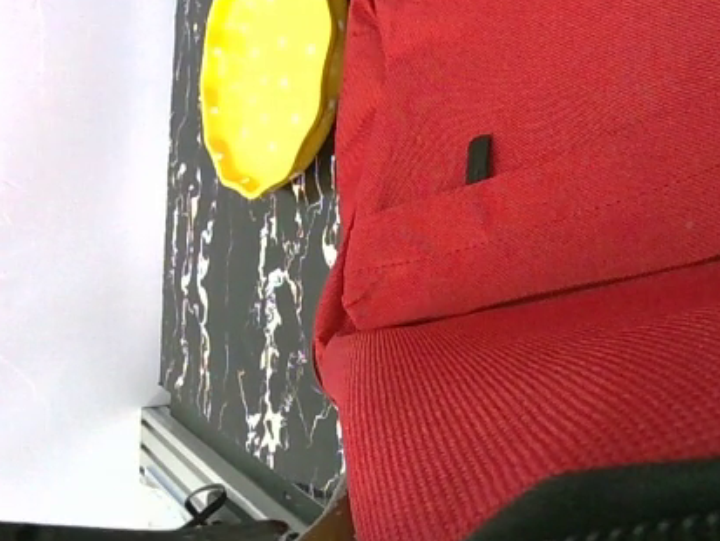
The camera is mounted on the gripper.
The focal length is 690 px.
Q: At what distance from the camera does the surface at (21, 412) appear? (in centimetres) Roughly is fine. Digits only.
A: 71
Q: Give an estimate of the distance between the surface at (21, 412) and the surface at (176, 466). (in centimetres) Roughly is fine. Digits only.
A: 18
Q: In this picture, how far from the camera is the surface at (389, 82)? (in centimetres) Roughly is fine. Digits only.
A: 36
Q: If I'm looking through this camera, how far away is the surface at (203, 313)? (in centimetres) Roughly is fine. Digits only.
A: 65
Q: Depth of the surface at (16, 348) from the viewer? (in centimetres) Roughly is fine. Digits only.
A: 70
Q: Please determine how far apart the surface at (16, 348) and the surface at (222, 11) are. (in centimetres) Roughly is fine. Digits only.
A: 40
Q: Determine whether the surface at (176, 466) is positioned at a distance of less than 30cm from the camera. Reply YES or NO.
A: NO
